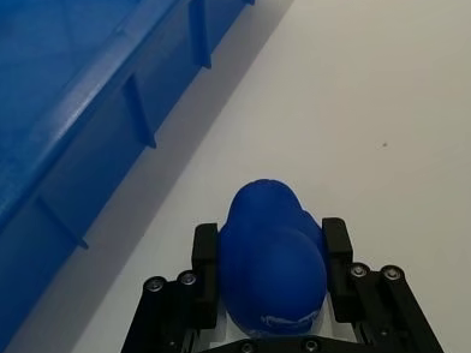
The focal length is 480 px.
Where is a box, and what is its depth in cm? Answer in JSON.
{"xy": [103, 85], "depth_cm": 13.4}
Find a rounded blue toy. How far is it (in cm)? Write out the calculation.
Location: (274, 258)
Opposite edges: (220, 257), (323, 257)
Size in the image = 323 − 220 = 103 px
True size ≈ 3.4 cm
Depth = focal length × true size / size in the image = 480 × 3.4 / 103 = 15.8 cm
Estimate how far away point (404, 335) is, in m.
0.129
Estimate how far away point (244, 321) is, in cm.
15.3
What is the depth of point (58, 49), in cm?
22.0
